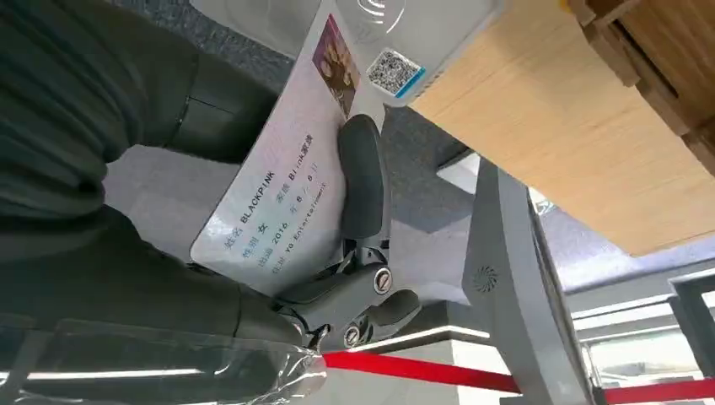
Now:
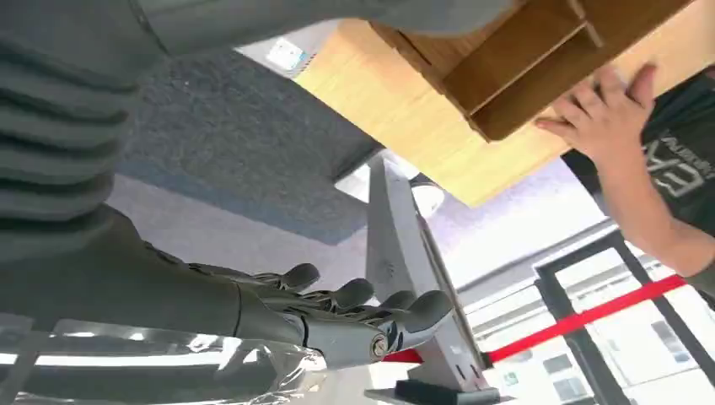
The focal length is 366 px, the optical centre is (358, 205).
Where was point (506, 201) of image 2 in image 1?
hidden
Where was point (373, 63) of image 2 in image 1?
[535, 77]
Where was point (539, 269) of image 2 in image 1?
[677, 285]
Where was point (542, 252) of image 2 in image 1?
[683, 267]
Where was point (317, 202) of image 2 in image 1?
[416, 188]
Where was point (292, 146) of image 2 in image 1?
[394, 129]
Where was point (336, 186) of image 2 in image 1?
[439, 174]
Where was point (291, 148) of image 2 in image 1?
[392, 131]
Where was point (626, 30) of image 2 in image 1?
out of view
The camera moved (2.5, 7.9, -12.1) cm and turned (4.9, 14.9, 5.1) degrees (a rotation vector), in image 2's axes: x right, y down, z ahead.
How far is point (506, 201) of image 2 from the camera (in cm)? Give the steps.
In image 1: hidden, so can't triangulate
Depth ≈ 216.3 cm
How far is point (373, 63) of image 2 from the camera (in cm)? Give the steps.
In image 1: (535, 77)
Lens distortion: small
With the camera's turn undone = (535, 77) rotated by (-4.9, -14.9, -5.1) degrees = (417, 110)
Parallax in y = 110 − 63 = 47 px
Pixels from centre = 110 − 205 = -95 px
Depth = (focal length × move down − pixels from centre × move ahead) ÷ parallax = (366 × 7.9 − (-95) × (-12.1)) ÷ 47 = (2891.4 − 1149.5) ÷ 47 = 1741.9 ÷ 47 = 37.1 cm
